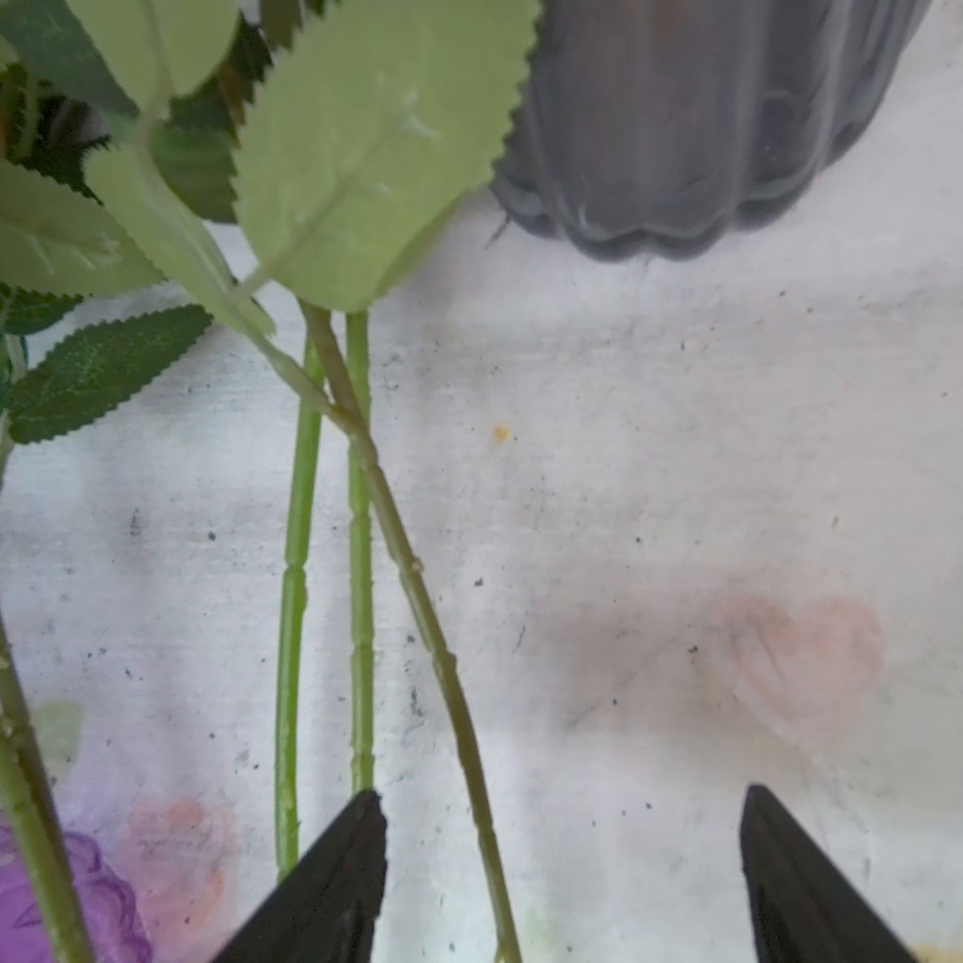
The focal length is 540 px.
How far ahead of the fingertips, along the gripper's axis, is the green stem near (282, 760), in centimetres? Number only.
Answer:
3.9
For alignment with the green stem near (282, 760), what lateral step should the arm take, in centimetres? Number only. Count right as positive.
Answer:
-7.7
